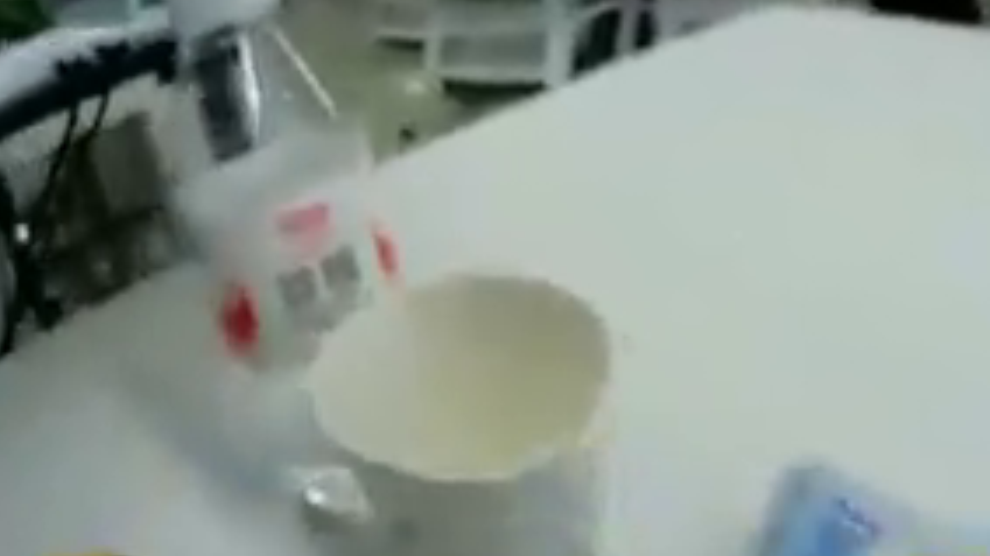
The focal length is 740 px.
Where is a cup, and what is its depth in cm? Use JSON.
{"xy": [460, 386], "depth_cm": 18.6}
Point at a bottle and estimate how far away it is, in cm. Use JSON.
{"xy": [267, 169], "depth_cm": 17.5}
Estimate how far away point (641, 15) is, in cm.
202.1
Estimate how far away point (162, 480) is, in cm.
24.7
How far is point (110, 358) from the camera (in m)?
0.330
